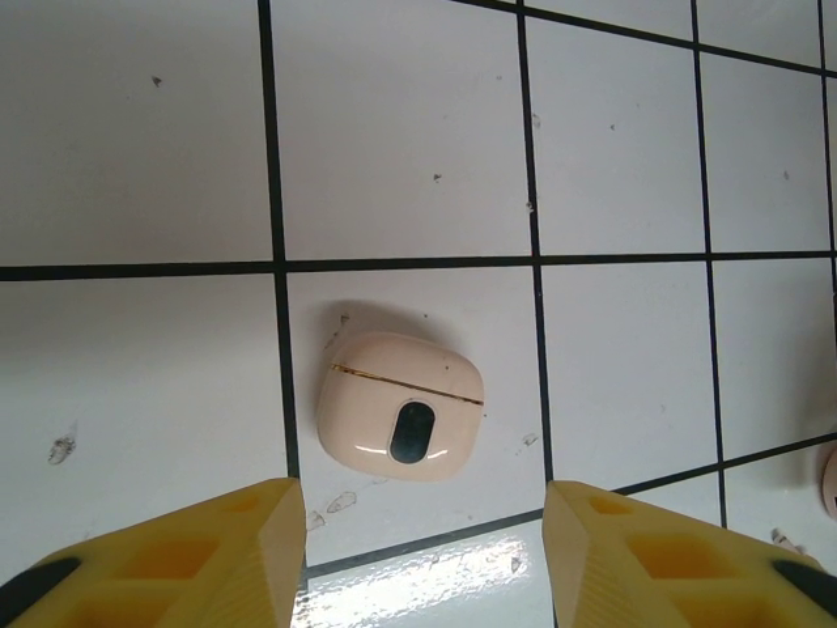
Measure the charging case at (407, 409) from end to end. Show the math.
Physical size ≈ 5.1 cm
Opposite edges: (324, 389), (477, 427)
Size in pixels = √((477 - 324)² + (427 - 389)²) = 158 px
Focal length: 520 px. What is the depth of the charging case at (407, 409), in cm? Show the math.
Depth = focal length · physical size / size in pixels = 520 · 5.1 / 158 = 16.8 cm
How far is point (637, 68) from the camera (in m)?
0.23
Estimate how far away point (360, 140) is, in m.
0.18
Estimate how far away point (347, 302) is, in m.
0.17
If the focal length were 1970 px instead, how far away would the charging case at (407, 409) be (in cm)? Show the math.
Depth = focal length · physical size / size in pixels = 1970 · 5.1 / 158 = 63.6 cm
